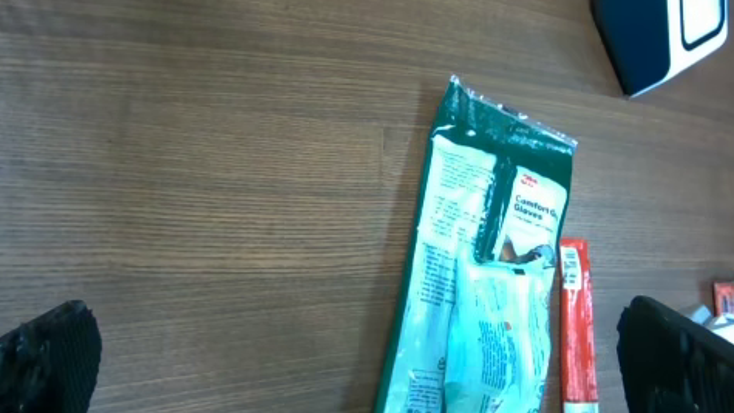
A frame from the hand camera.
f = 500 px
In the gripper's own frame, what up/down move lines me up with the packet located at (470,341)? down 0.174 meters
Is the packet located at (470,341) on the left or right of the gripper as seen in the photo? right
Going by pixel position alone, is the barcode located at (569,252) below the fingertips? no
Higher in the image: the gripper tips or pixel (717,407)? the gripper tips
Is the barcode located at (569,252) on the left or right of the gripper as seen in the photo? right
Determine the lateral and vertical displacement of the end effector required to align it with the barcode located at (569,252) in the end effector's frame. right 0.166 meters / down 0.176 meters
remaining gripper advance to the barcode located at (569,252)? approx. 0.252 meters
